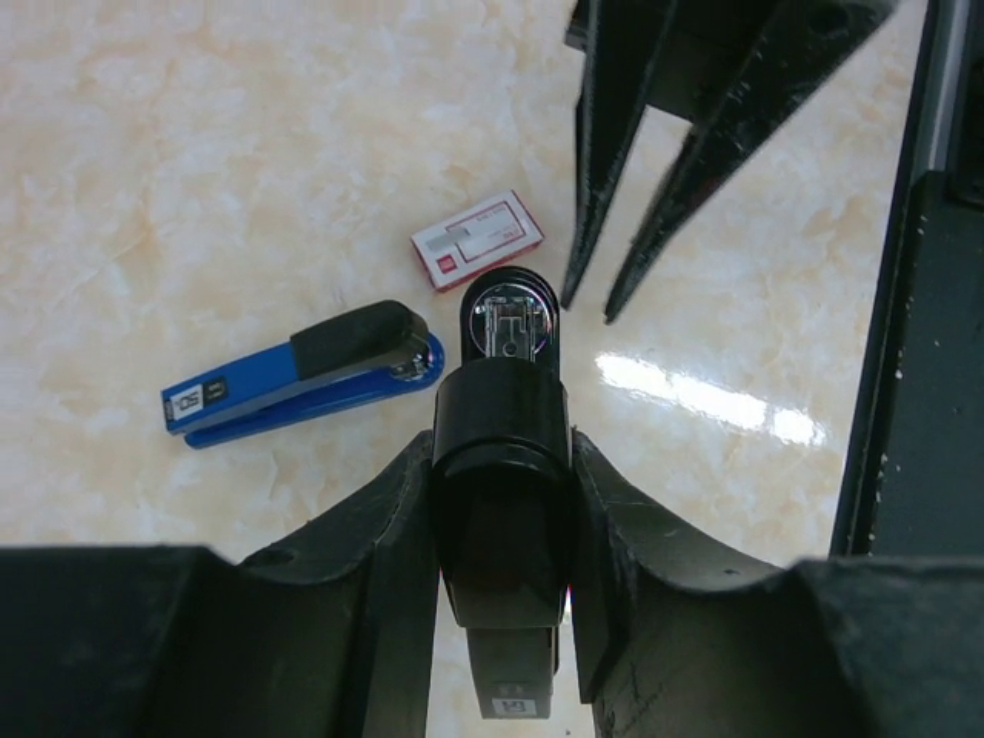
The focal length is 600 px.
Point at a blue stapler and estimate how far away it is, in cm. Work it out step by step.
Pixel: (377, 352)
Endpoints: (163, 409), (433, 337)
Span in the image = sqrt((433 - 163)^2 + (409 - 337)^2) = 279 px
Physical span ≈ 14.7 cm
Depth = focal length * physical span / span in the image = 600 * 14.7 / 279 = 31.6 cm
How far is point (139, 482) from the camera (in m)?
0.34
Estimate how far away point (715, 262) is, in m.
0.38
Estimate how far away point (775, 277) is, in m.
0.38
